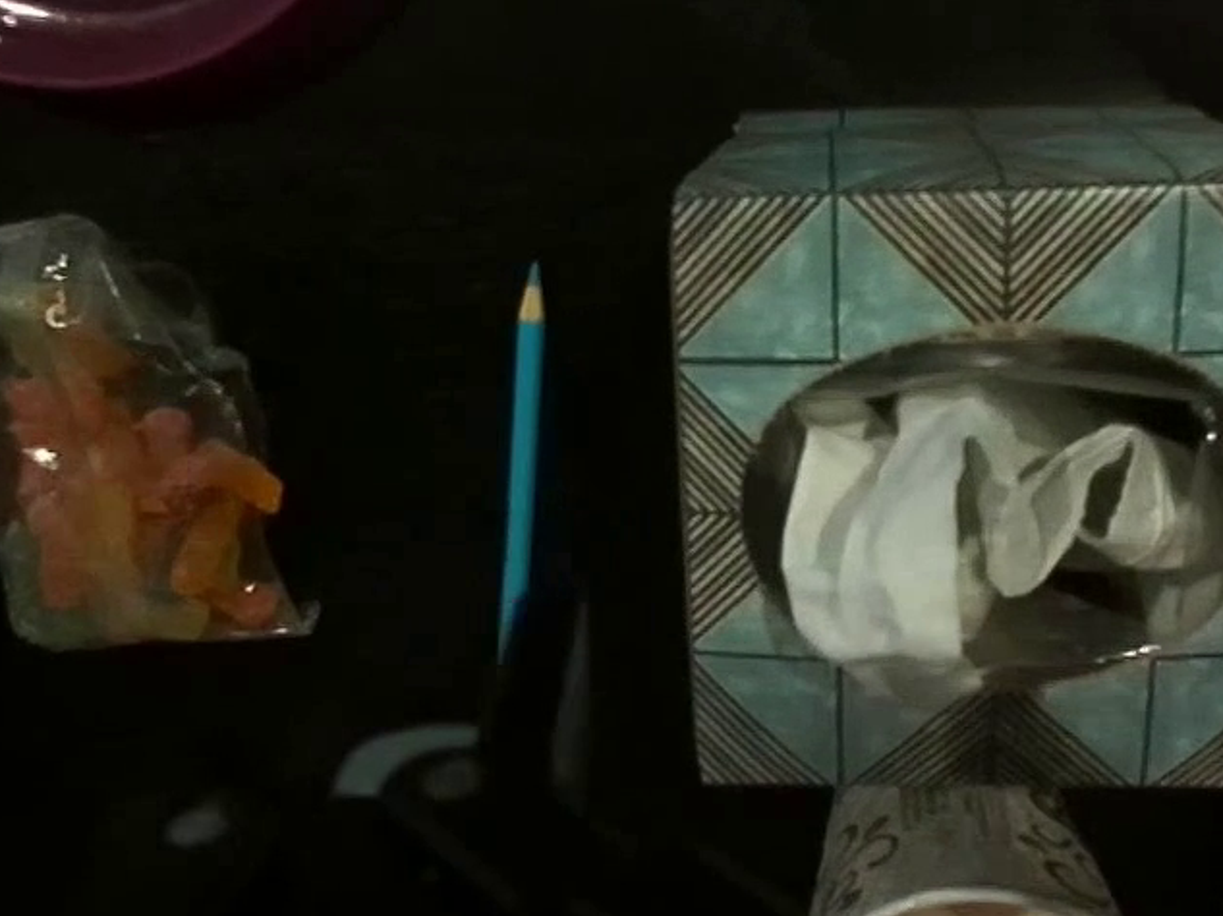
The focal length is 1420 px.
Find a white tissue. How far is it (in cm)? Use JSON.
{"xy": [936, 511], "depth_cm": 21.6}
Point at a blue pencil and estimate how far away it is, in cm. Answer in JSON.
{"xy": [532, 298], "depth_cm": 37.2}
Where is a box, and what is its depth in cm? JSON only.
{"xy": [891, 227], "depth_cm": 23.0}
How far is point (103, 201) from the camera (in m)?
0.376
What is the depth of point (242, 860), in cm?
10.3
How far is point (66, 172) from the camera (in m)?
0.374
